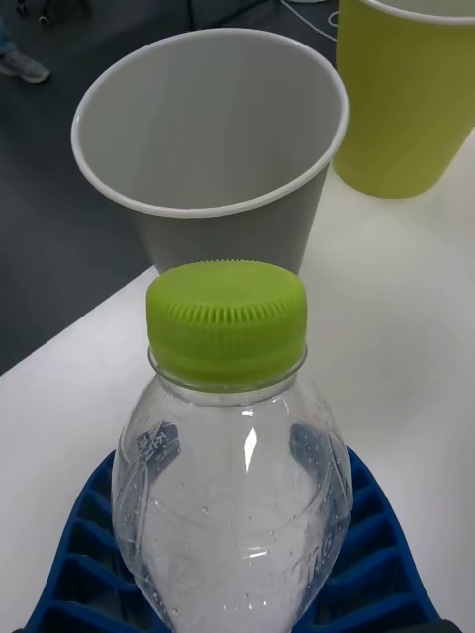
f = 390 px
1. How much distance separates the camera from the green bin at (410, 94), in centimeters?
38
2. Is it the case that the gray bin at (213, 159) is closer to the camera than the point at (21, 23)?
yes
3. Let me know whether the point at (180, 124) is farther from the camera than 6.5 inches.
yes
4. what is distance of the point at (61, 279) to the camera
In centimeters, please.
144
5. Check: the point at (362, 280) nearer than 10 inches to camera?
no
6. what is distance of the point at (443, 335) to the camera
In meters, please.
0.44
